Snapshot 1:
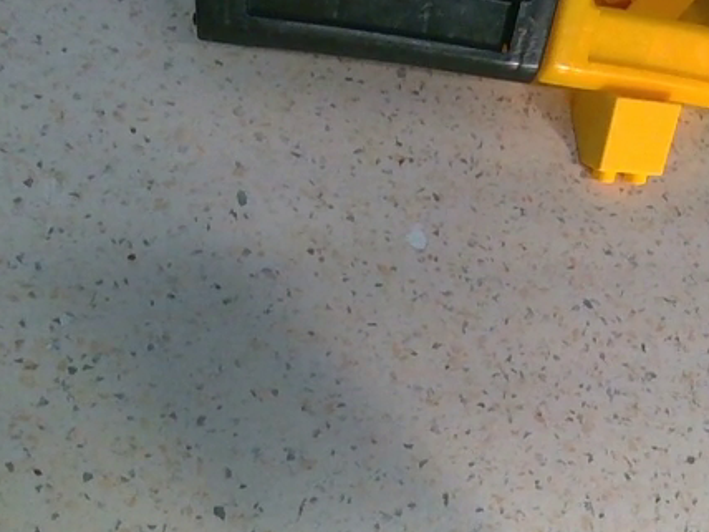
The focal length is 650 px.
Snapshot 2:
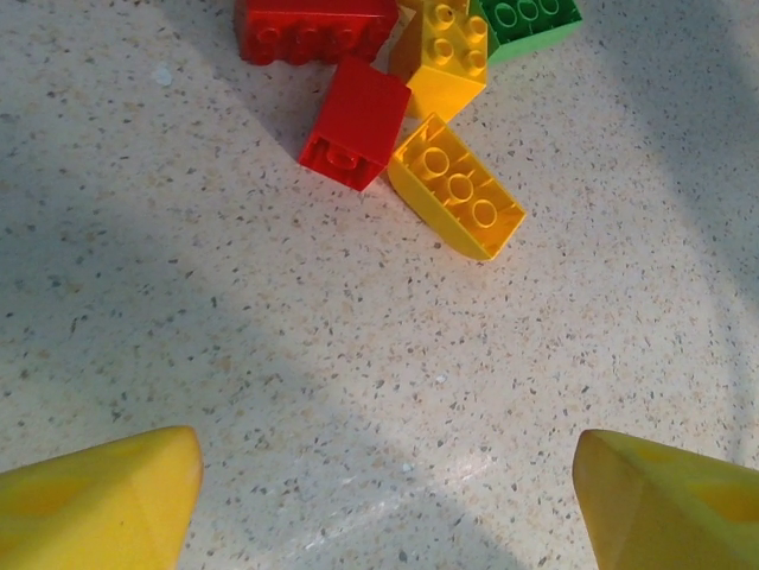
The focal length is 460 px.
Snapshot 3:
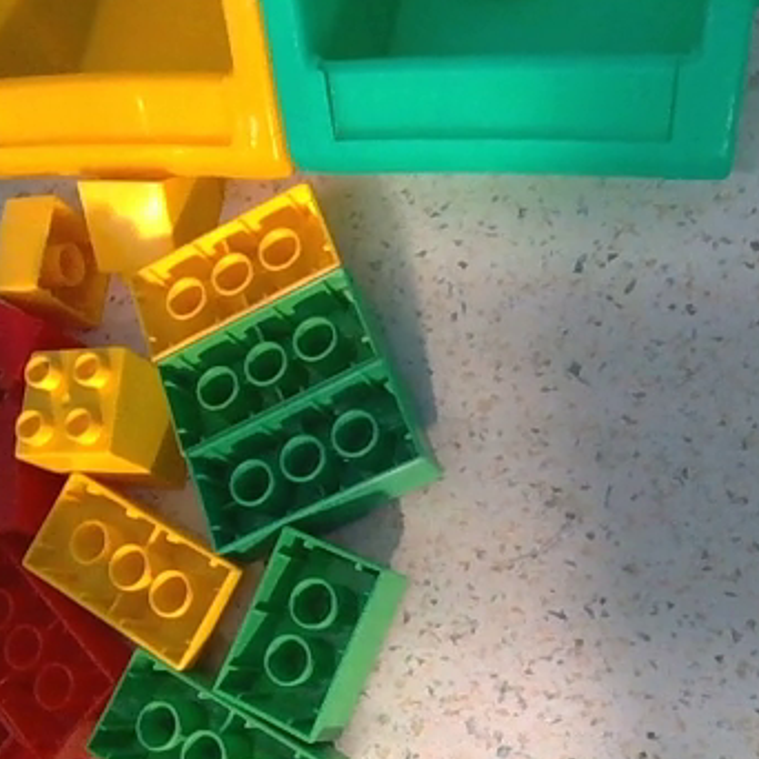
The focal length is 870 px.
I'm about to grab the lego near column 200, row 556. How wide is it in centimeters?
3.1

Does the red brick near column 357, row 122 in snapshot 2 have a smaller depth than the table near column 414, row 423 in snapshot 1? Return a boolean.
true

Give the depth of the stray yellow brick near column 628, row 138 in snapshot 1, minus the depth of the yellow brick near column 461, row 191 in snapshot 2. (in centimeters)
4.7

